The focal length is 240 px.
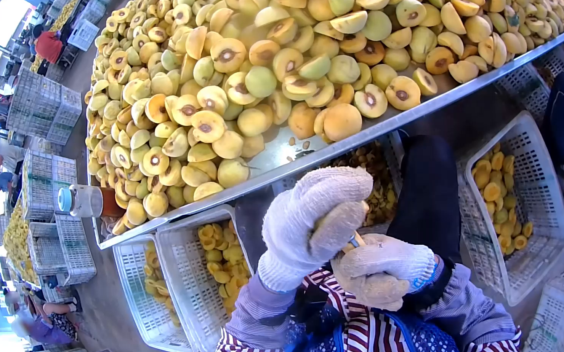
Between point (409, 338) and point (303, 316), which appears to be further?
point (303, 316)

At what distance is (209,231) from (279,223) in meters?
0.755

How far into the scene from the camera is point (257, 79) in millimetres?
412

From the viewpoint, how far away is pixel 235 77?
16.75 inches

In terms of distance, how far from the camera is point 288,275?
23.0cm

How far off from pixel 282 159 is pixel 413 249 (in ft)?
1.076

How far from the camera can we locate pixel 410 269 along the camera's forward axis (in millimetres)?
206

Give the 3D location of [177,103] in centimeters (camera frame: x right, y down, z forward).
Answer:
(-22.6, -15.3, 45.3)

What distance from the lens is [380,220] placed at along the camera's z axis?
730 mm

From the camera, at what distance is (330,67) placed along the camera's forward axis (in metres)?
0.408

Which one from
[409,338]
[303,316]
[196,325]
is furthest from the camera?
[196,325]

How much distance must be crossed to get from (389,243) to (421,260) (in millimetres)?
52

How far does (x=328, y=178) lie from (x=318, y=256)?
0.228ft

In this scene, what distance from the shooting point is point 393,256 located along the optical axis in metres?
0.201

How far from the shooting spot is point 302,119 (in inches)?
17.84

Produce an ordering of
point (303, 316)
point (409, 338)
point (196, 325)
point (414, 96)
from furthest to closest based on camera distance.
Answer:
1. point (196, 325)
2. point (414, 96)
3. point (303, 316)
4. point (409, 338)

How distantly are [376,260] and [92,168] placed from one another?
2.920 ft

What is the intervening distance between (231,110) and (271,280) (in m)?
0.355

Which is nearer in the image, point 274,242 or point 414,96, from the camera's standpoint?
point 274,242

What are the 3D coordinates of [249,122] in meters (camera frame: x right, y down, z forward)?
(-0.066, -0.106, 0.456)

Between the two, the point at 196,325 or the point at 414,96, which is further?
the point at 196,325

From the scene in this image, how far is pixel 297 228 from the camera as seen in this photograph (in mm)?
195

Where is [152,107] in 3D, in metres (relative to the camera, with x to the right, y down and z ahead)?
(-0.291, -0.146, 0.450)
